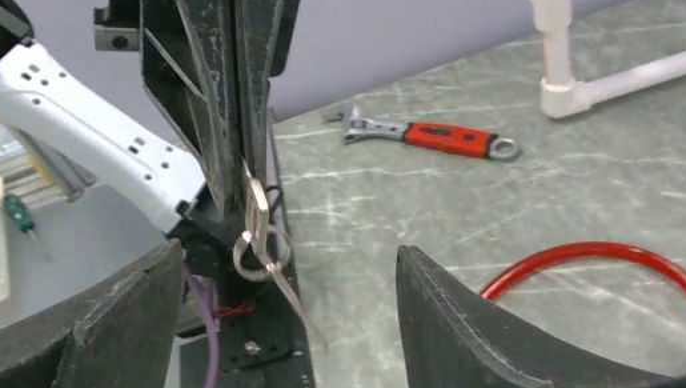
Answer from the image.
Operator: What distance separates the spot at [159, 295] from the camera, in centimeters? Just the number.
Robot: 12.2
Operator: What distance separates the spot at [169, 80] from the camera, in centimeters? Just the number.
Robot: 21.6
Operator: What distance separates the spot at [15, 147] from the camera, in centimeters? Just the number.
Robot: 89.3
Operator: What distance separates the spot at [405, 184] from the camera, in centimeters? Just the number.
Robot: 66.2
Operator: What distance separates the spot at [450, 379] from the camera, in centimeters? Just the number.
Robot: 9.0
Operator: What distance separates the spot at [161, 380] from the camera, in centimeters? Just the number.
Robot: 12.5
